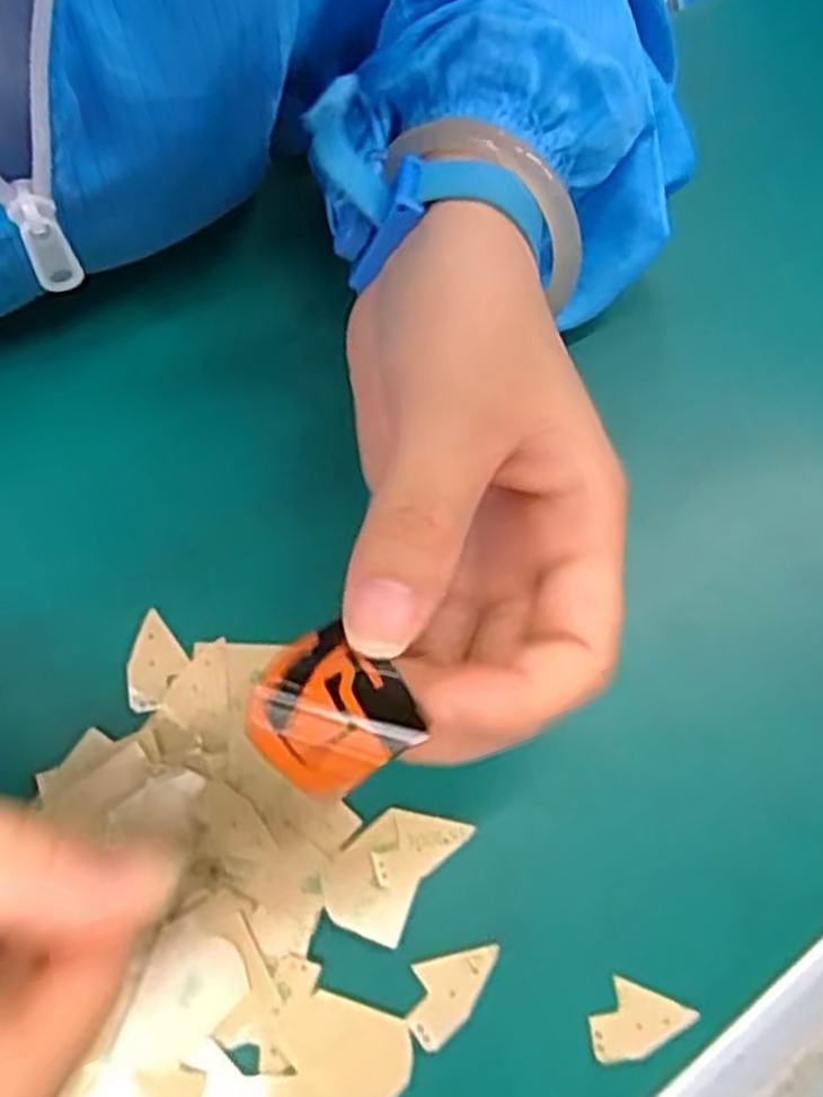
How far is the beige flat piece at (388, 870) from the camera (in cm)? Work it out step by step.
Edges: (425, 814), (346, 931)
Real span ≈ 3.6 cm
Apparent span = √((425 − 346)² + (931 − 814)²) = 141 px
Focal length ≈ 900 px
Distance from the camera = focal length × real span ÷ apparent span = 900 × 3.6 ÷ 141 = 23.0 cm
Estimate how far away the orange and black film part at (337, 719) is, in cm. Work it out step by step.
Edges: (262, 757), (395, 667)
Real span ≈ 2.8 cm
Apparent span = √((395 − 262)² + (757 − 667)²) = 161 px
Distance from the camera = focal length × real span ÷ apparent span = 900 × 2.8 ÷ 161 = 15.7 cm
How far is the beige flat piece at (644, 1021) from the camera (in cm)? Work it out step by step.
Edges: (612, 977), (699, 1018)
Real span ≈ 2.4 cm
Apparent span = √((699 − 612)² + (1018 − 977)²) = 96 px
Distance from the camera = focal length × real span ÷ apparent span = 900 × 2.4 ÷ 96 = 22.5 cm
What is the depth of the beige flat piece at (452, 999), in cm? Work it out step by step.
Edges: (481, 945), (428, 1054)
Real span ≈ 3.0 cm
Apparent span = √((481 − 428)² + (1054 − 945)²) = 121 px
Distance from the camera = focal length × real span ÷ apparent span = 900 × 3.0 ÷ 121 = 22.3 cm
